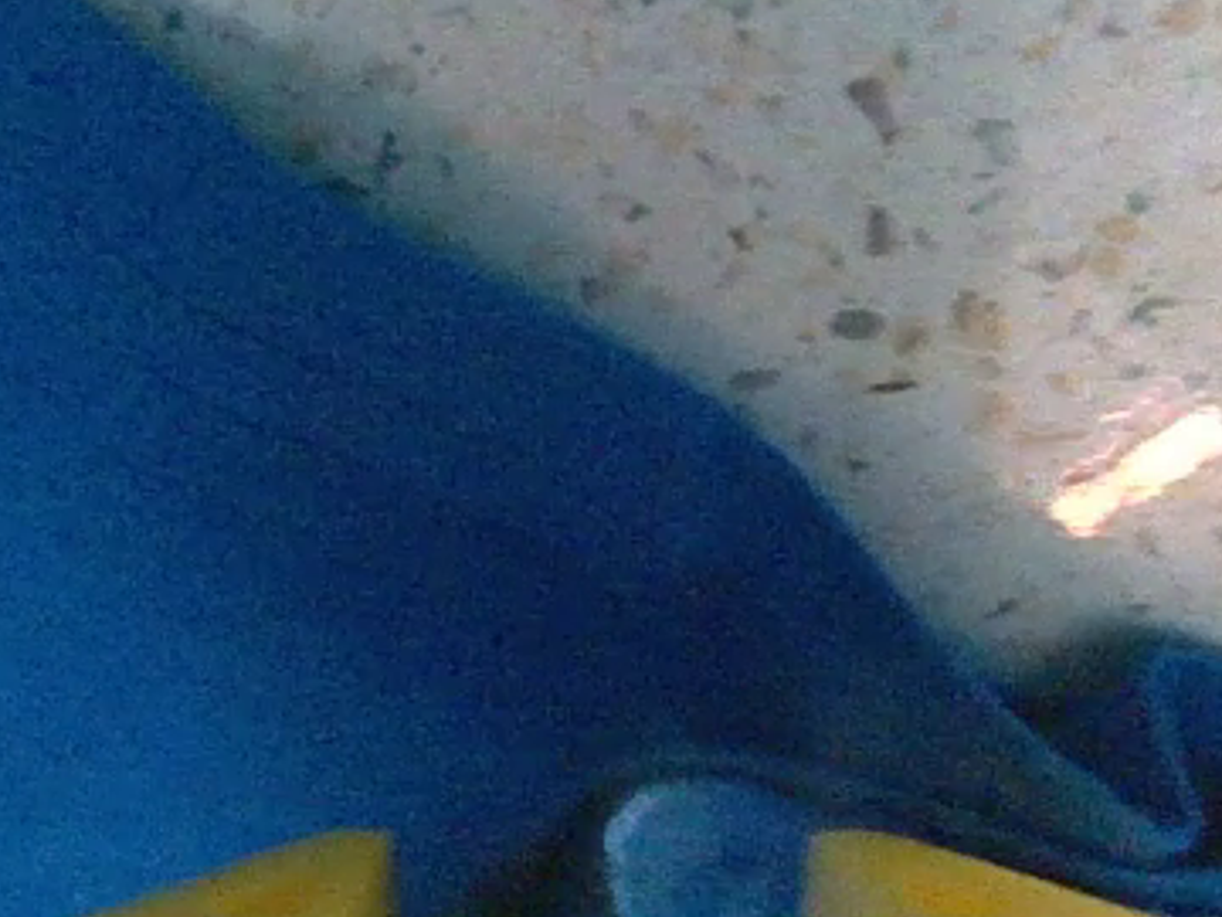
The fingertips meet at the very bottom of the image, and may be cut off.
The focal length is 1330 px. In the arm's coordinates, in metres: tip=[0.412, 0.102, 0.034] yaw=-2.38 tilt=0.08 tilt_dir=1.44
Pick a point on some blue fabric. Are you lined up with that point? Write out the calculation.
Blue fabric: pixel (28, 517)
Spot straight below the gripper: (607, 806)
Error right in the image ≈ -0.042 m
Error up in the image ≈ 0.022 m
Image right, in the arm's axes = (cos(yaw), sin(yaw)) = (cos(-2.38), sin(-2.38)) = (-0.724, -0.690)
Image up, in the arm's axes = (-sin(yaw), cos(yaw)) = (0.690, -0.724)
Move = error right × image right + error up × image up = -0.042 × (-0.724, -0.690) + 0.022 × (0.690, -0.724) = (0.046, 0.013) m
Goal = tip + move = (0.412, 0.102) + (0.046, 0.013) = (0.458, 0.115) m
Distance to move = √(0.046² + 0.013²) = 0.048 m
Lined up (within 0.02 m)? 0.048 ≥ 0.02, so no
